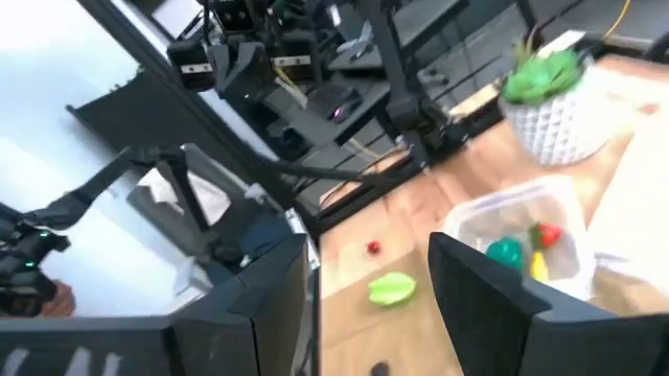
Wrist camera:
Prompt: From the camera's view, is the green ball to the left of my hand?
Response: no

Prompt: Can you tell me whether the small red toy strawberry at x=545, y=231 is more than 0.3 meters from the gripper's fingertips in a straight line?
Response: yes

Prompt: Would the gripper's fingertips pass the green ball on a forward move of 0.72 meters?
Response: yes

